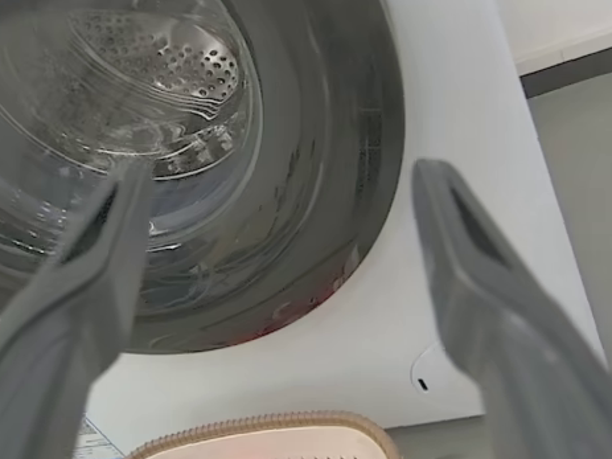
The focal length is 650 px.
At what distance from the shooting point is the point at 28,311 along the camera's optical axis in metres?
0.080

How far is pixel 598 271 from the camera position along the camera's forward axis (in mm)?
780

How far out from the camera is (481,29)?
0.413 meters

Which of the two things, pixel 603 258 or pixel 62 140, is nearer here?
pixel 62 140

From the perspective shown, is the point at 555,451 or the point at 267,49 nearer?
the point at 555,451

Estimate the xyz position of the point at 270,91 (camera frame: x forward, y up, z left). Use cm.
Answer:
(43.8, 9.5, 2.5)

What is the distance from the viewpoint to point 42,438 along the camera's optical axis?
0.071 meters

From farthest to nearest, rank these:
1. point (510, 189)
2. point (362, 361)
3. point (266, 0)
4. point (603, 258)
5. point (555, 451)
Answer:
point (603, 258) > point (362, 361) > point (510, 189) > point (266, 0) > point (555, 451)

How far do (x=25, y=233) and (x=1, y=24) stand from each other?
189 millimetres

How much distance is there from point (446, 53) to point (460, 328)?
368mm

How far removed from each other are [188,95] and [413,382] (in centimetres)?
34.6

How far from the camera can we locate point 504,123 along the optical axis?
0.457m

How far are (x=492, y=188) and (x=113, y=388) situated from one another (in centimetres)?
45.6

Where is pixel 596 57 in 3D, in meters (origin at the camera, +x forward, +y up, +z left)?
(1.034, 0.276, -0.464)

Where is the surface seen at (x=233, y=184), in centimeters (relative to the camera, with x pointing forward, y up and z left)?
(52.6, 3.8, 5.9)

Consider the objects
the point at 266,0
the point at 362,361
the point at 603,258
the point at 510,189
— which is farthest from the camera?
the point at 603,258

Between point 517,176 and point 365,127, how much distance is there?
136 mm

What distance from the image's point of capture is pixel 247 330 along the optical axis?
55.7 cm

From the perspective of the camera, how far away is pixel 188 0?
45.7 centimetres

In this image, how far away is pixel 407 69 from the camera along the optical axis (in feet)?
1.435

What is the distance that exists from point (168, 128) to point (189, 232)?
3.58 inches

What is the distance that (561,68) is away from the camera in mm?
1053

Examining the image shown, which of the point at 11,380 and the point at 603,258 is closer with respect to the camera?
the point at 11,380
